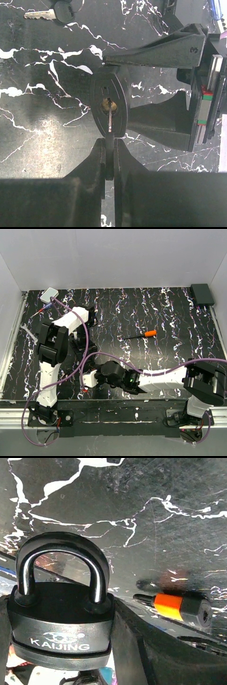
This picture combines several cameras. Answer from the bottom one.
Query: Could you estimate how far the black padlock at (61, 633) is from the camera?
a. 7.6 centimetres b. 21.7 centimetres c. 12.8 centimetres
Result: c. 12.8 centimetres
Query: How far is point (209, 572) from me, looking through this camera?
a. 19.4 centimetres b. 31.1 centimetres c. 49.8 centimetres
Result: a. 19.4 centimetres
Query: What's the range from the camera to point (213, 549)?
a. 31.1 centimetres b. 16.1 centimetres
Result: b. 16.1 centimetres
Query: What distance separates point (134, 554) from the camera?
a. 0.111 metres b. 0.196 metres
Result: b. 0.196 metres
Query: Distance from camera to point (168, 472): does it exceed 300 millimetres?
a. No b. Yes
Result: a. No
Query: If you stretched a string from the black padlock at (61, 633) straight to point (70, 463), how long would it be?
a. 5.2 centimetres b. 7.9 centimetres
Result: b. 7.9 centimetres
